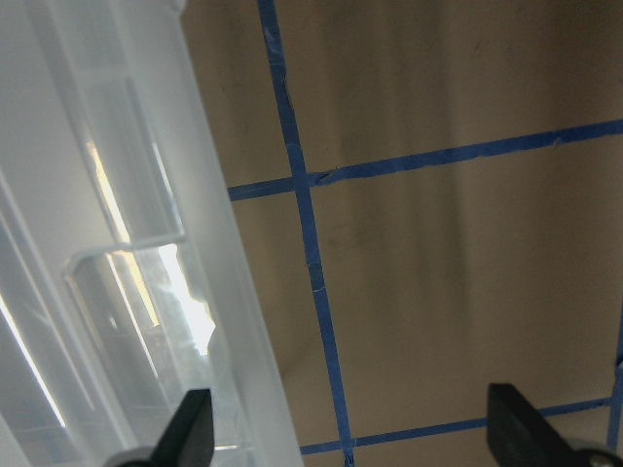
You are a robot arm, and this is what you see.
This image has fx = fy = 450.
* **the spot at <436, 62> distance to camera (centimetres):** 28
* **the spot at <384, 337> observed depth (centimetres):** 36
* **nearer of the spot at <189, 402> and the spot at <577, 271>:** spot at <189, 402>
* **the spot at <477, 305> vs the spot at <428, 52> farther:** spot at <477, 305>
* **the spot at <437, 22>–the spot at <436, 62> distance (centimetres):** 2
